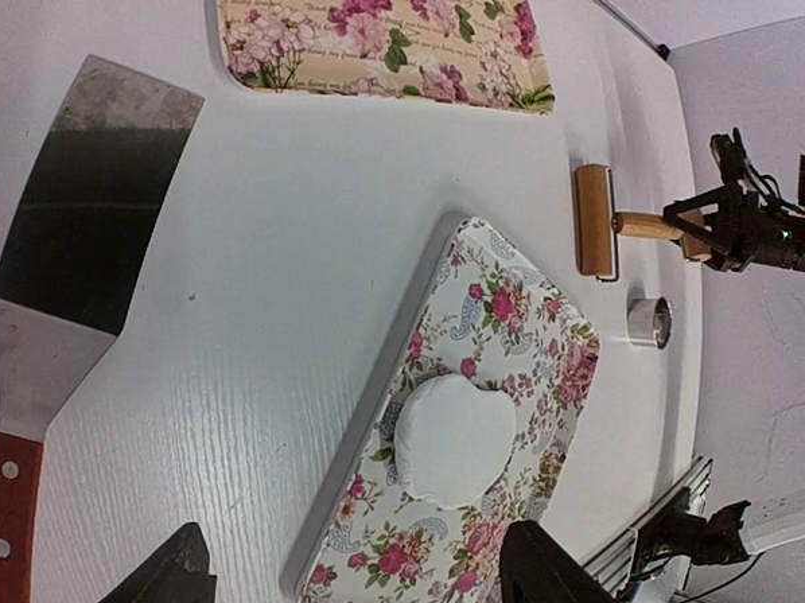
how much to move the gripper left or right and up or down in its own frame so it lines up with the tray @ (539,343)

Right by 14.5 centimetres, down by 9.1 centimetres

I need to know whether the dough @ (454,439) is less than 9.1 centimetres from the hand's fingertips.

No

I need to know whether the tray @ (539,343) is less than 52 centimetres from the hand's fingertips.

Yes

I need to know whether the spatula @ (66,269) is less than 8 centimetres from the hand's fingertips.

No

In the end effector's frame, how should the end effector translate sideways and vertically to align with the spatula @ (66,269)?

Left by 14.3 centimetres, up by 2.6 centimetres

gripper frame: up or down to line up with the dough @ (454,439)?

Down

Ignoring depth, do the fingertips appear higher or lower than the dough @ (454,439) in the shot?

Lower

